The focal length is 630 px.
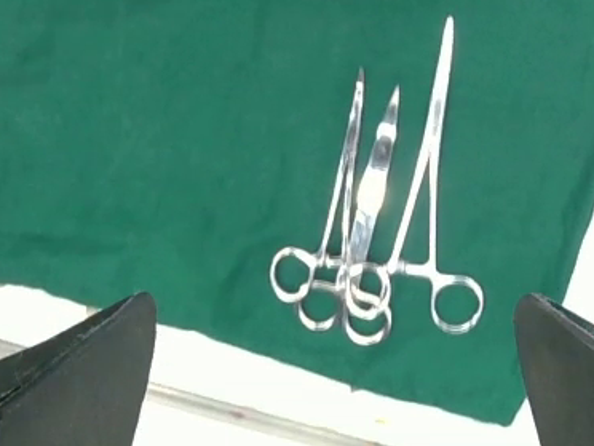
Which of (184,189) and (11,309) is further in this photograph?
(11,309)

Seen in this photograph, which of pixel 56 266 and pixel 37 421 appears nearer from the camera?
pixel 37 421

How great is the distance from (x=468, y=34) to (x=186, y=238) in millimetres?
182

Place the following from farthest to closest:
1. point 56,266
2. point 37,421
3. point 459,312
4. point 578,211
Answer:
point 56,266
point 459,312
point 578,211
point 37,421

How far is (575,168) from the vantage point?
0.970ft

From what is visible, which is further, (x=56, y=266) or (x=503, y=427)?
(x=56, y=266)

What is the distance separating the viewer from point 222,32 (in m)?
0.319

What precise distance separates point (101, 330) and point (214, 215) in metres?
0.226

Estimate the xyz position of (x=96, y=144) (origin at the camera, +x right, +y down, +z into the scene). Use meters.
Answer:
(-0.109, -0.042, 0.350)

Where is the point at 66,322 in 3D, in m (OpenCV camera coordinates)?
(-0.139, 0.060, 0.389)

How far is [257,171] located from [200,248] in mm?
55

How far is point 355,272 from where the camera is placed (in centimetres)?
33.5

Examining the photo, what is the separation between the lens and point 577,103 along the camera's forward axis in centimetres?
28.8

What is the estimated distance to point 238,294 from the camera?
352 mm

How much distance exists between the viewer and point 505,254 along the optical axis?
0.316m

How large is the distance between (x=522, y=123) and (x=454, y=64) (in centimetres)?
4.4

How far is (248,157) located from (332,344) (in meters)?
0.112

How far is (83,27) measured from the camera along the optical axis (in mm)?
331

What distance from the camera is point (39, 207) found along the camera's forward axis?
0.366 meters

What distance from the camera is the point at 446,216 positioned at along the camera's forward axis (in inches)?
12.55

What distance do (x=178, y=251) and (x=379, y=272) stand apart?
11.2 centimetres

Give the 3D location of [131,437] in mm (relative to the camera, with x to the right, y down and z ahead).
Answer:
(-35, 45, 135)

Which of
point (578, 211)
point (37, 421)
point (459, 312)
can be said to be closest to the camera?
point (37, 421)
